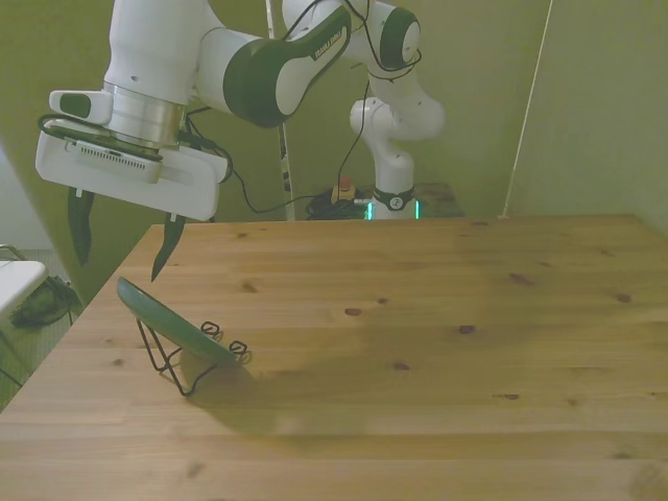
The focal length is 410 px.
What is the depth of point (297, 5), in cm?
58.5
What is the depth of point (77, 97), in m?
0.422
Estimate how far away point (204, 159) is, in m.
0.469
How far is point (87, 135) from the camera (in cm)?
44.8
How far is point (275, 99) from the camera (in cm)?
45.4
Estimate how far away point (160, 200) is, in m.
0.479
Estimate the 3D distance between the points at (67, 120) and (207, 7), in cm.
19.7
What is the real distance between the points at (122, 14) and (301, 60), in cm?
18.5
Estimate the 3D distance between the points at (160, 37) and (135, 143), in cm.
11.4
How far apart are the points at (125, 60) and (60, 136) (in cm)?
11.9
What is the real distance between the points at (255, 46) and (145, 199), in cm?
21.5
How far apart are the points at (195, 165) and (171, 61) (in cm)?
11.0
